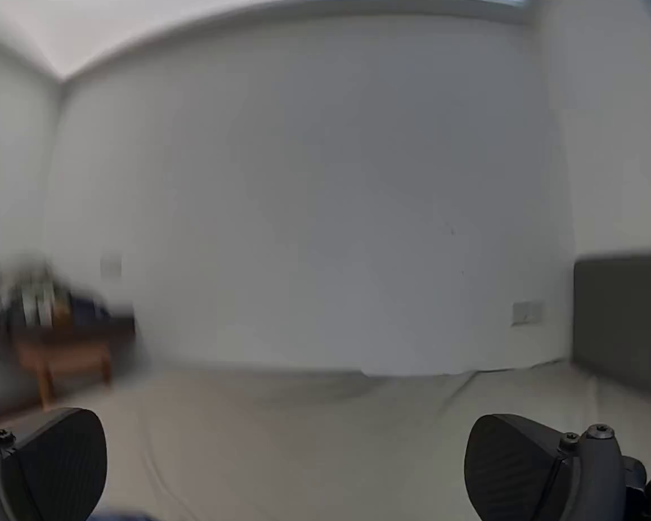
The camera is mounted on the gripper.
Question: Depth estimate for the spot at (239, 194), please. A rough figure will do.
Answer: 151 cm

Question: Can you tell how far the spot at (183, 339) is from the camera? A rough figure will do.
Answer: 156 cm

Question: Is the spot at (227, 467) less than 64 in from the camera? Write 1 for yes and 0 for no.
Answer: 1

